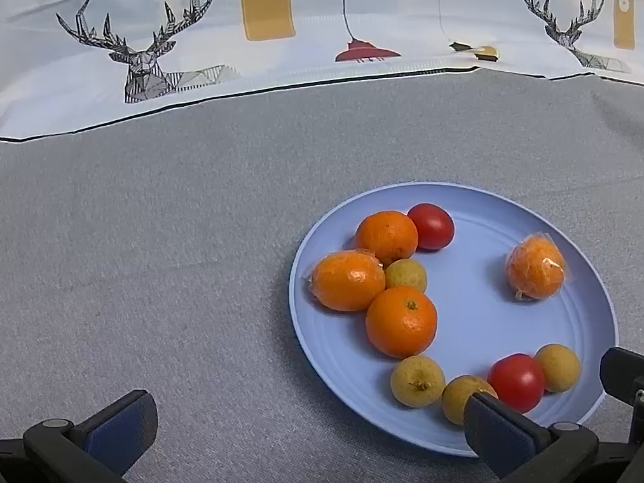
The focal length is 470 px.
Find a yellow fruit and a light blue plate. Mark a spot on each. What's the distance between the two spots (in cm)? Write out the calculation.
Yellow fruit: at (451, 400), depth: about 21.6 cm
Light blue plate: at (483, 325), depth: about 27.1 cm
Difference in the image plane: about 4.7 cm
Depth difference = 27.1 - 21.6 = 5.5 cm
Straight-line distance = sqrt(difference in the image plane^2 + depth difference^2) = sqrt(4.7^2 + 5.5^2) = 7.2 cm
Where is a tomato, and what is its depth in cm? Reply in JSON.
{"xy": [515, 377], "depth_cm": 22.1}
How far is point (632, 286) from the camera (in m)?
0.30
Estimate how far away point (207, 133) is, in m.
0.39
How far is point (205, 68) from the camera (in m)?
0.48
